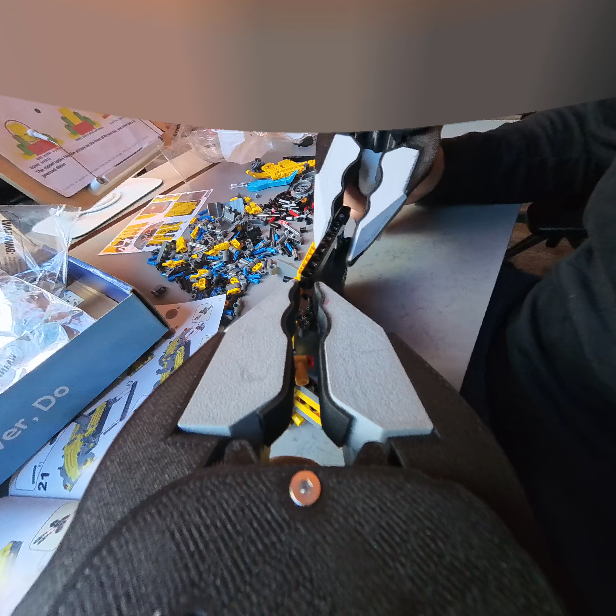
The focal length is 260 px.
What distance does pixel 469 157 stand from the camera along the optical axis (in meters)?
0.297

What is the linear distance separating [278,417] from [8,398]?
0.724 ft

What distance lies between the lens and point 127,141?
18.51 inches

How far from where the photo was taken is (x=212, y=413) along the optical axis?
6.7 cm

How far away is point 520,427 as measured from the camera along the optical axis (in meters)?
0.218

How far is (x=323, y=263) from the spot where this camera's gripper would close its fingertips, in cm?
1.8

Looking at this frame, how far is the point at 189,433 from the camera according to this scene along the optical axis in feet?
0.208

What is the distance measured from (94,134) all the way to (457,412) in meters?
0.620

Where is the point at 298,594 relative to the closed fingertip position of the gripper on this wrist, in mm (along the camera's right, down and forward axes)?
(-1, 57, -114)

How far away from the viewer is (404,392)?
0.073 metres

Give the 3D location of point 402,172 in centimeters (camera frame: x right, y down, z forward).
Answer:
(7.0, -10.0, 19.1)

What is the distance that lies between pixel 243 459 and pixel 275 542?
1.7cm

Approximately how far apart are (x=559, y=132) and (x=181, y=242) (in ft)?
1.563

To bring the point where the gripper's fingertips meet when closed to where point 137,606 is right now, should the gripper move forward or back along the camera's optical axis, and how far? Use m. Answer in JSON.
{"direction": "back", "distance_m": 0.115}

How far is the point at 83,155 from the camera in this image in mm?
403

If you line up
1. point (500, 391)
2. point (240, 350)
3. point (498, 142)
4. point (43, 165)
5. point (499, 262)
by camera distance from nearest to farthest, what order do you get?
point (240, 350), point (500, 391), point (499, 262), point (498, 142), point (43, 165)

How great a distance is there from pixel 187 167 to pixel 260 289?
0.497 m

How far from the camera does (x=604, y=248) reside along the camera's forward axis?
6.94 inches

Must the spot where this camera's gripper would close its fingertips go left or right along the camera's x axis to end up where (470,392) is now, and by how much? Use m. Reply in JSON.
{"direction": "right", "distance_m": 0.158}

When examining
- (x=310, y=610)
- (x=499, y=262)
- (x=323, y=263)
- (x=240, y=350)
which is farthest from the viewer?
(x=499, y=262)

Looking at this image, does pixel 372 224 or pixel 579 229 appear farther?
pixel 579 229

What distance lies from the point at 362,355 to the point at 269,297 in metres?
0.050

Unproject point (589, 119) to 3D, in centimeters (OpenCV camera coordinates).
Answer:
(29.8, -19.9, 27.3)

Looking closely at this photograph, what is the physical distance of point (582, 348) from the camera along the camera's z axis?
0.183 m

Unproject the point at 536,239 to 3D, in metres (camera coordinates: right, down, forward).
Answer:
(0.899, -0.270, 1.015)

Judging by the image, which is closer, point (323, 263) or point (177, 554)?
point (177, 554)

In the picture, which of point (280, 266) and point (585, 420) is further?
point (280, 266)
